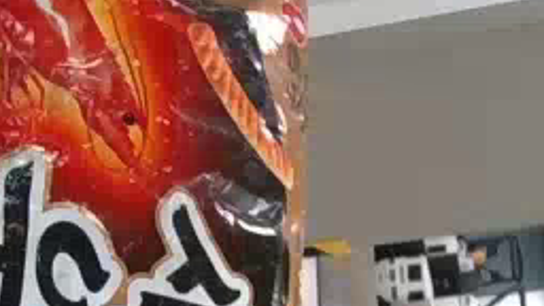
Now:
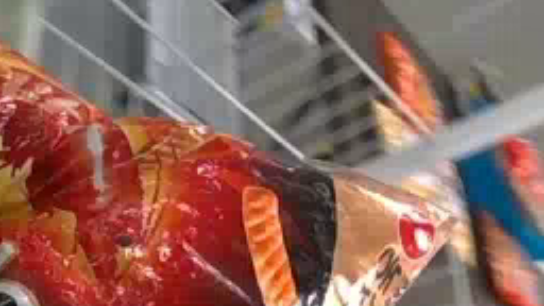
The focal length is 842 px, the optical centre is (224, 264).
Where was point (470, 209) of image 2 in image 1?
hidden
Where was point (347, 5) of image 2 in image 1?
out of view
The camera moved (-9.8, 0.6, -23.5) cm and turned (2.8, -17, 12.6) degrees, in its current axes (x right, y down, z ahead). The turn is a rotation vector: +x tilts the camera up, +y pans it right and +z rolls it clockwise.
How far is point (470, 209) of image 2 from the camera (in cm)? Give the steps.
In image 1: hidden, so can't triangulate
Depth ≈ 140.1 cm
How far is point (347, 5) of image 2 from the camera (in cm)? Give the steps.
In image 1: out of view, so can't triangulate
Depth ≈ 137.0 cm
